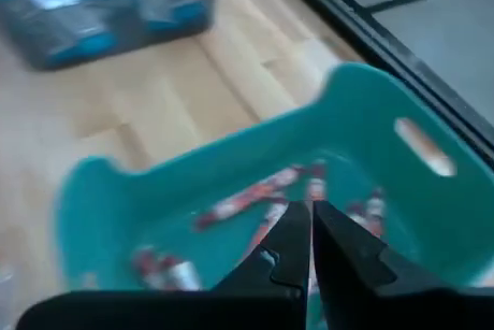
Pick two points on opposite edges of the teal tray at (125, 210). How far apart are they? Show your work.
True size ≈ 21.5 cm
Opposite edges: (68, 179), (492, 173)
Size in the image = √((492 − 68)² + (179 − 173)²) = 424 px
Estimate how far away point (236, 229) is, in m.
0.234
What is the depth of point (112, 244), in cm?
18.8
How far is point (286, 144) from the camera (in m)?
0.252
